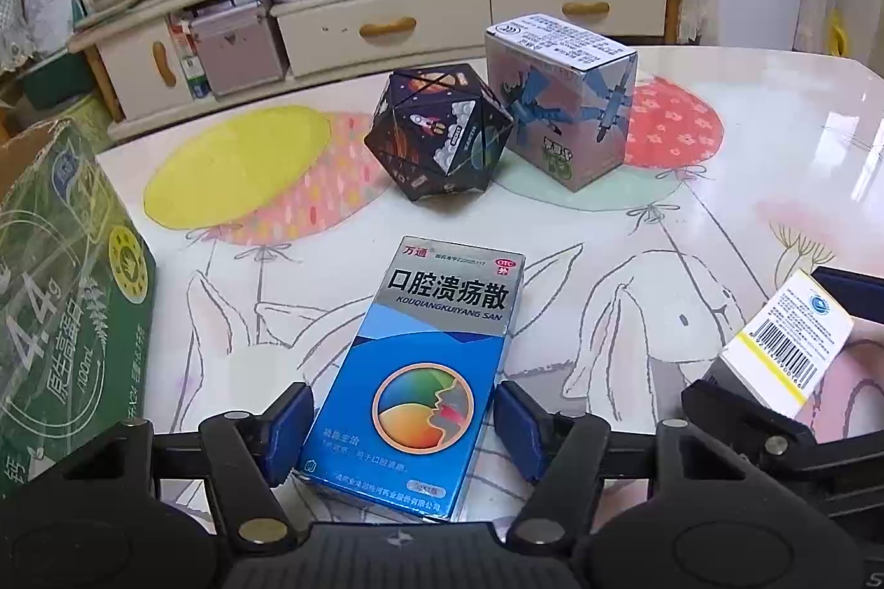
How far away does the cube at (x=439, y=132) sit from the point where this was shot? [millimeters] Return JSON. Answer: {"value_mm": 179}
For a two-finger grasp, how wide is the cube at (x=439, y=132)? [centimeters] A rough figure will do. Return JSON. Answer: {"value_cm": 5}
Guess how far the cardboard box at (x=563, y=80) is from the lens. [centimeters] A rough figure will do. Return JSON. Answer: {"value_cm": 16}
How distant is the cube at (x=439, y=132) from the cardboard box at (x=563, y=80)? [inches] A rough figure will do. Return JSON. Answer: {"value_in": 2}
